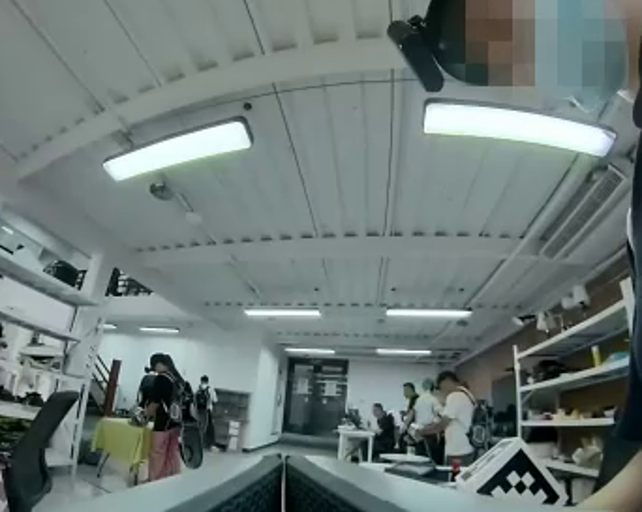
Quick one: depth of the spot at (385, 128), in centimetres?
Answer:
Close to 215.8 cm.
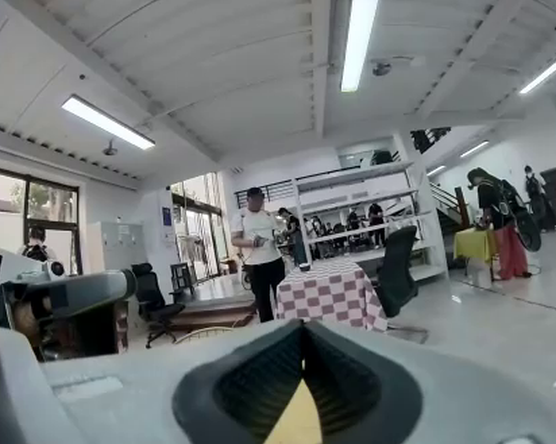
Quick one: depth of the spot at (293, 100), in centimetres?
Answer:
Close to 271.9 cm.
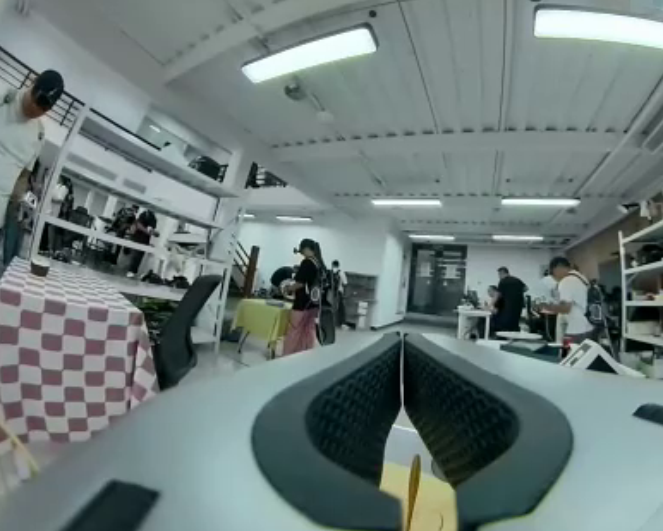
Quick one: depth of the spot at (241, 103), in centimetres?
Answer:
Close to 304.3 cm.
